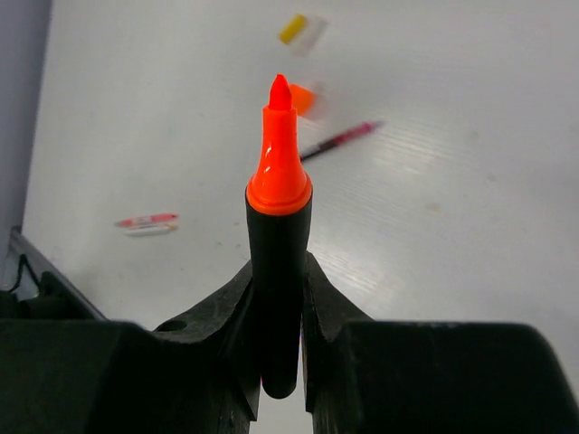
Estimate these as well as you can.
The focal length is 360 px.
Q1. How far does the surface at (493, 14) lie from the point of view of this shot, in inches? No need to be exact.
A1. 10 inches or so.

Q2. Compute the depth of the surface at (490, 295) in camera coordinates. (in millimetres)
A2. The depth is 269 millimetres.

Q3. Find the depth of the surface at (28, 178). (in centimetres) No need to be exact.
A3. I'd estimate 78 centimetres.

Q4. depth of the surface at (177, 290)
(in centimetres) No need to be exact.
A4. Maybe 48 centimetres.

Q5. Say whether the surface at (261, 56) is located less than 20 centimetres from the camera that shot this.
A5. no

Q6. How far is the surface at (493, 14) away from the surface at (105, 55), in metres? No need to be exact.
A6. The distance is about 0.57 metres.

